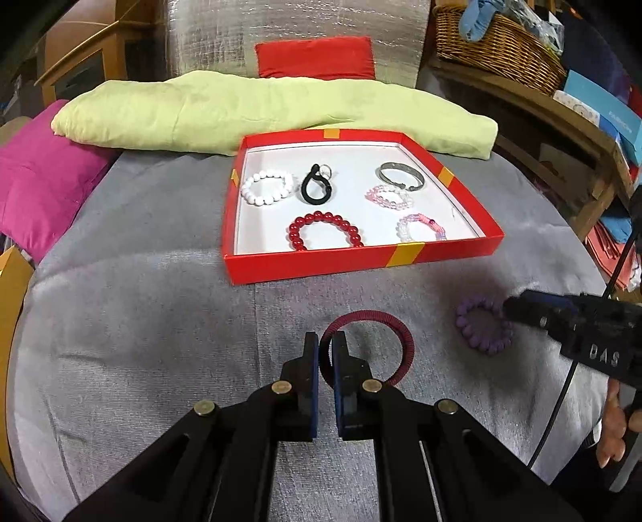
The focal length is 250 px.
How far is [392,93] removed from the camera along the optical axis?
0.375 metres

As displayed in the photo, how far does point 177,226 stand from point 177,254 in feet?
0.141

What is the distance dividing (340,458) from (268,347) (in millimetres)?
84

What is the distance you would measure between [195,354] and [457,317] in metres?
0.195

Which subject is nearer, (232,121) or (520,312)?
(520,312)

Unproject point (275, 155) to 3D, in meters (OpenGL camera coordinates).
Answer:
(-0.065, 0.172, -0.319)

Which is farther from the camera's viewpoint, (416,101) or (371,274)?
(416,101)

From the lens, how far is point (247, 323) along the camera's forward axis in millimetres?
163

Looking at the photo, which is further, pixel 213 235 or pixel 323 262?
pixel 213 235

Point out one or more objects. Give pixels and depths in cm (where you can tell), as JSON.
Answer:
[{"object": "dark red braided bangle", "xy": [371, 345]}, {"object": "pale mixed strand", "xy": [421, 227]}, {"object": "red tray", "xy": [361, 263], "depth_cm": 18.6}, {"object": "silver cuff", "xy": [400, 176], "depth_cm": 29.6}]

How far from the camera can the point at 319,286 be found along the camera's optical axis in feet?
0.608

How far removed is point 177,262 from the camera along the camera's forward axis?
0.638ft

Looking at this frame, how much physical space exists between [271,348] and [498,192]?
43.3cm

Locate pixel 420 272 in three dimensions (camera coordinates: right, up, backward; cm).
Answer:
(8.5, 0.2, -19.7)

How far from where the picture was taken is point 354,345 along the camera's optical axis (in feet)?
0.513

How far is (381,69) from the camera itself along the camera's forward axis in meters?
0.669

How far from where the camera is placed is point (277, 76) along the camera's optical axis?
61.5cm

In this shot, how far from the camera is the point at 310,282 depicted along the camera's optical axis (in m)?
0.187
